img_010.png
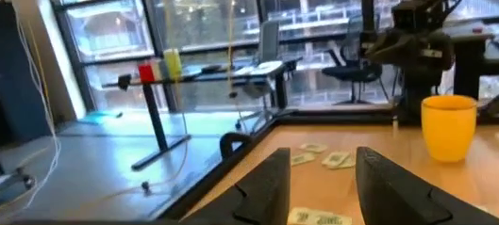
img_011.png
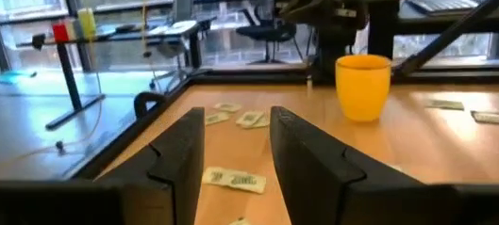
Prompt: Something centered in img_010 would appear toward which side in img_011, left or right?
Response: left

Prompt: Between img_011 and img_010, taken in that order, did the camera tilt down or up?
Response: up

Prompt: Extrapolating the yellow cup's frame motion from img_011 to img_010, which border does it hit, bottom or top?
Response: bottom

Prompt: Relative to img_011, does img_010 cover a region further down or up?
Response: up

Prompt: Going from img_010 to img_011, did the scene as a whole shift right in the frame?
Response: no

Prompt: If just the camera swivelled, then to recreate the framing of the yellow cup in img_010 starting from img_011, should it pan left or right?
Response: left

